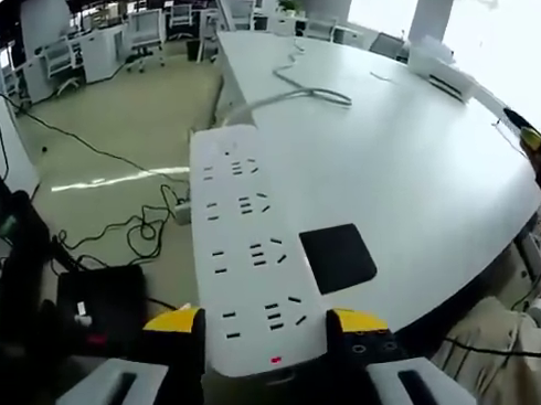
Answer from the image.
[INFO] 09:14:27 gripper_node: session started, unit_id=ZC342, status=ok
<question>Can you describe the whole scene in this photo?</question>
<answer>A gripper with black and yellow fingers is at a white power strip by the edge of a large white table in an office. Dark cables lie tangled on the floor to the left, and desks and chairs stand in the background.</answer>
<question>How far away from the viewer does point (x=184, y=161) sit? A rough figure will do.</question>
<answer>1.3 metres.</answer>
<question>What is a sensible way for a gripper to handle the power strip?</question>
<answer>Grip it firmly by the sides of its casing, and avoid pulling on its cord or poking into the sockets.</answer>
<question>What's the depth of point (x=283, y=172) in this frame? A rough figure will do.</question>
<answer>It's about 0.2 metres away.</answer>
<question>Is the floor at (x=119, y=138) more distant from the camera than 0.6 metres? True or false?</question>
<answer>True</answer>
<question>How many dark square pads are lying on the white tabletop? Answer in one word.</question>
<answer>One</answer>
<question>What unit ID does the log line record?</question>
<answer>ZC342</answer>
<question>Estimate how far from the lens point (x=255, y=65) is. A rough figure will do.</question>
<answer>0.5 metres or so.</answer>
